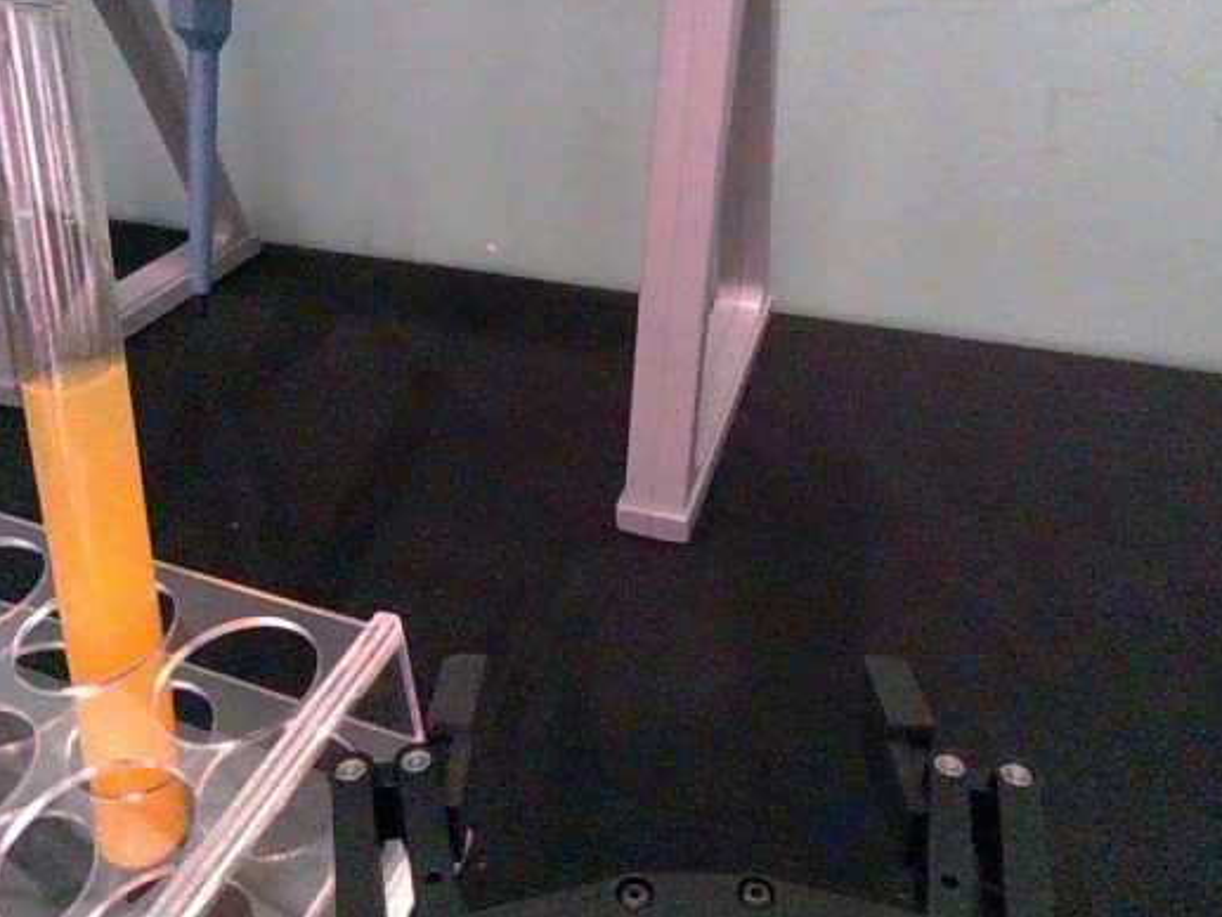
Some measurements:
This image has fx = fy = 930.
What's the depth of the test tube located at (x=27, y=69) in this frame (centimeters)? 15.7 centimetres
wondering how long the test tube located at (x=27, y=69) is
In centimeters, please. 17.4 centimetres
